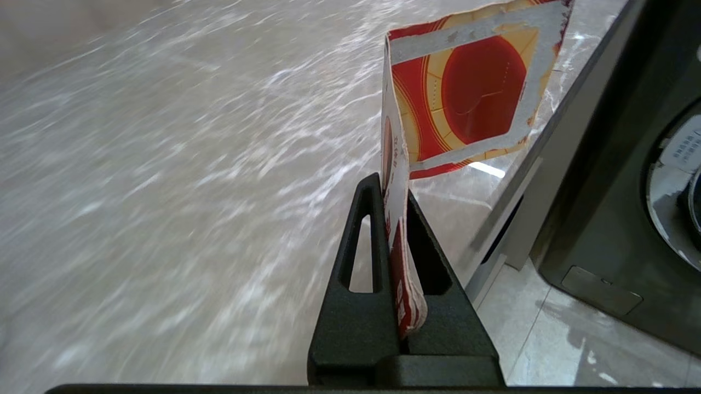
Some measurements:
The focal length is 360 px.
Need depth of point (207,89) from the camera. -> ~33.1 centimetres
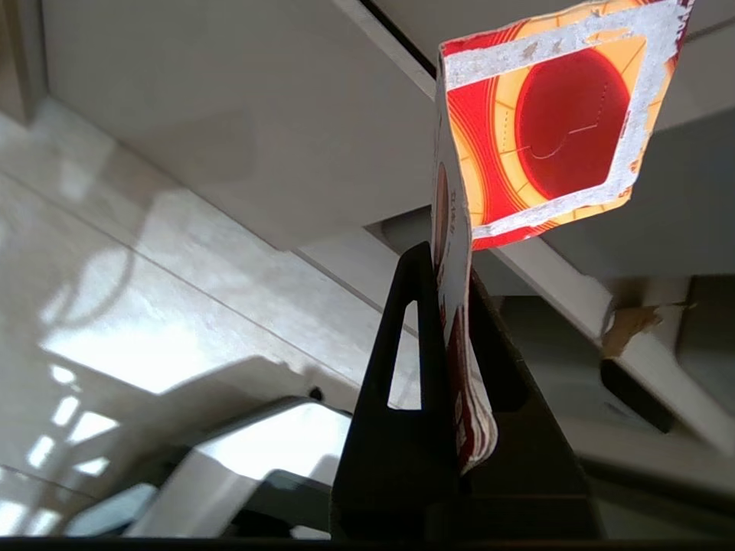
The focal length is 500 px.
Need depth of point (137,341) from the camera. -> ~78.3 centimetres
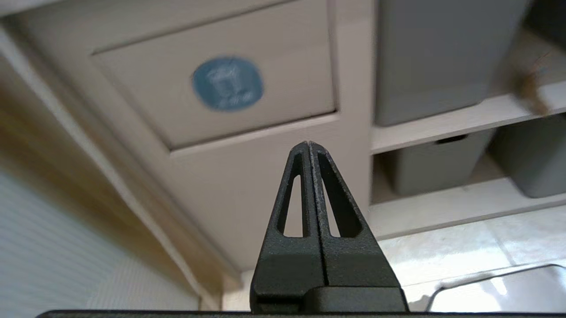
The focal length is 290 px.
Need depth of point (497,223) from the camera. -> ~85.0 centimetres
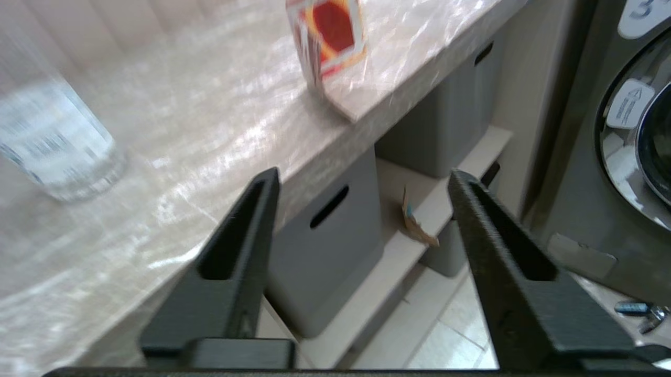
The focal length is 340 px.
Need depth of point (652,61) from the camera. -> ~58.6 centimetres
